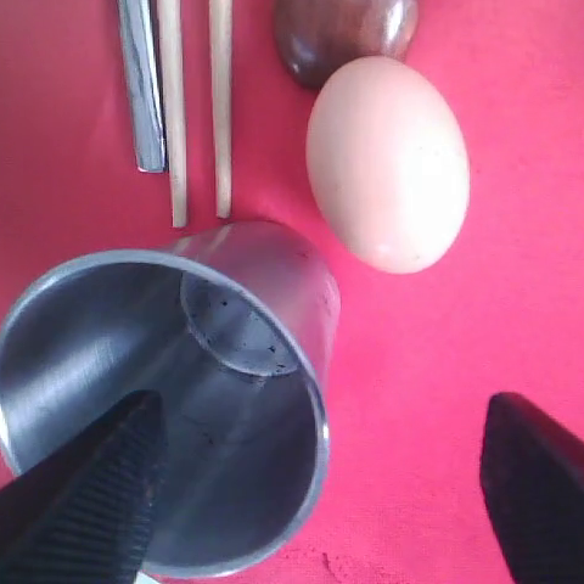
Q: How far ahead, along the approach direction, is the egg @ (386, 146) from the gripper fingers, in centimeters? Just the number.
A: 4.5
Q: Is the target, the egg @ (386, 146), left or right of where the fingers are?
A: right
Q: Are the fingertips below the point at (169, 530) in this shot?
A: no
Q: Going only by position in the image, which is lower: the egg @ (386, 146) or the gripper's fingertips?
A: the gripper's fingertips
